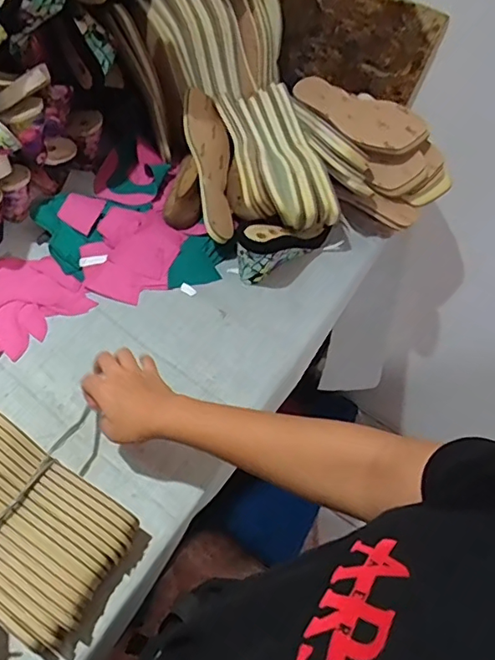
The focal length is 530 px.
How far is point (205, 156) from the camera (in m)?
0.776
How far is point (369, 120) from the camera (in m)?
0.804
